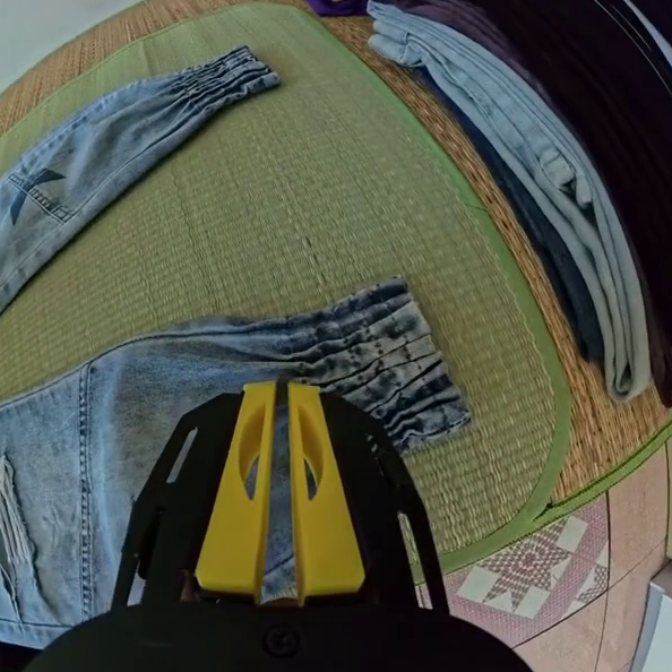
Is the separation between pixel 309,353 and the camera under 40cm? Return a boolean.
True
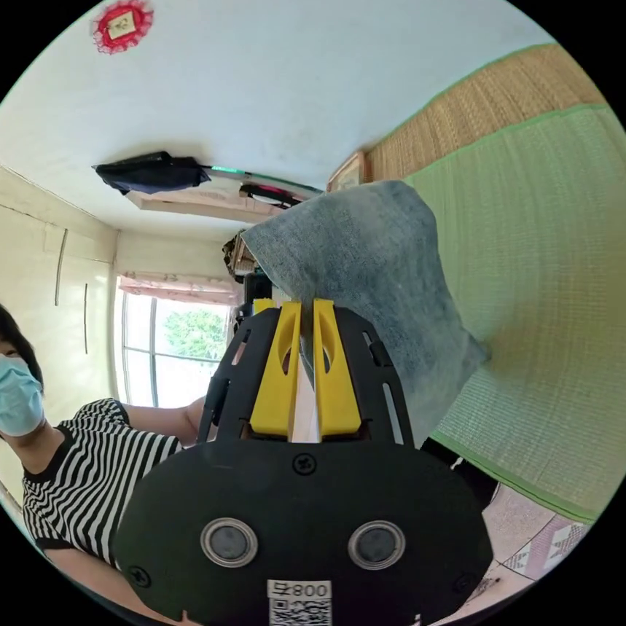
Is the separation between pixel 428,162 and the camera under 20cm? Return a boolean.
False
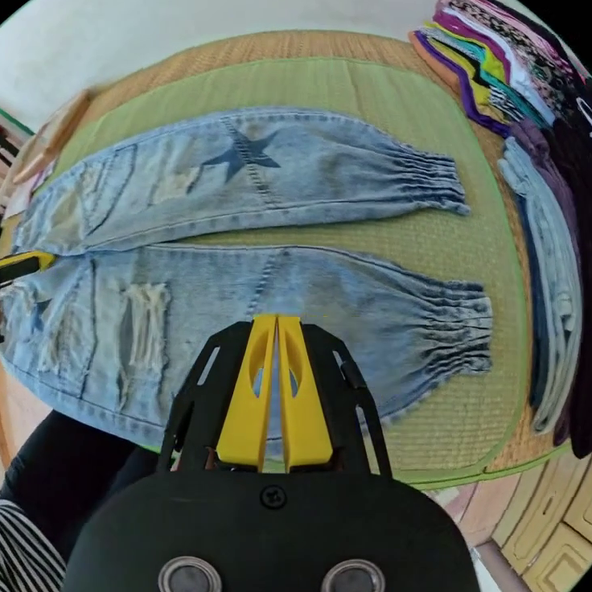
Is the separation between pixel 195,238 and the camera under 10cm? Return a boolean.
False
